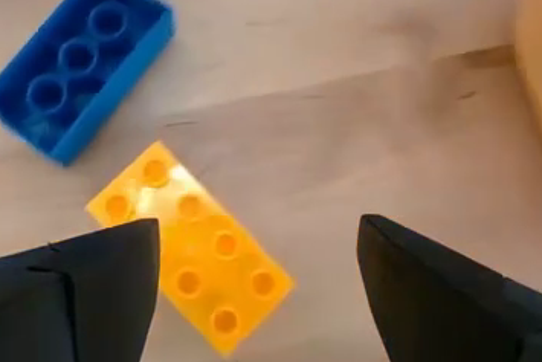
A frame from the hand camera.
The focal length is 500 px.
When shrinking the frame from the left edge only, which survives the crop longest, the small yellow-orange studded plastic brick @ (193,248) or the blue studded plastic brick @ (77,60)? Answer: The small yellow-orange studded plastic brick
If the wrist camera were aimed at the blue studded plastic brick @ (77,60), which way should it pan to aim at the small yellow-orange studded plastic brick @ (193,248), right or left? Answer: Right
